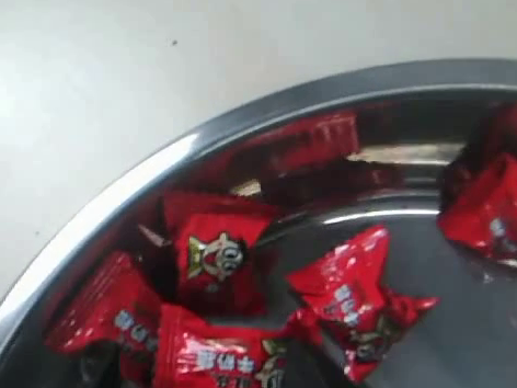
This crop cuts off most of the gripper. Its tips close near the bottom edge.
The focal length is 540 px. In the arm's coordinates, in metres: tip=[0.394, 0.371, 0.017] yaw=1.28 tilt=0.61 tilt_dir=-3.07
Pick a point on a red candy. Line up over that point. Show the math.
Red candy: pixel (363, 312)
Where the gripper would land: (214, 376)
Gap right in the image ≈ 0.036 m
Gap up in the image ≈ 0.016 m
Image right, in the arm's axes = (cos(yaw), sin(yaw)) = (cos(1.28), sin(1.28)) = (0.287, 0.958)
Image up, in the arm's axes = (-sin(yaw), cos(yaw)) = (-0.958, 0.287)
Move = gap right · image right + gap up · image up = 0.036 · (0.287, 0.958) + 0.016 · (-0.958, 0.287) = (-0.005, 0.039) m
Target = tip + move = (0.394, 0.371) + (-0.005, 0.039) = (0.389, 0.410) m
Length of the move = √((-0.005)² + 0.039²) = 0.039 m
Lined up before the move (within 0.02 m)? 0.039 ≥ 0.02, so no
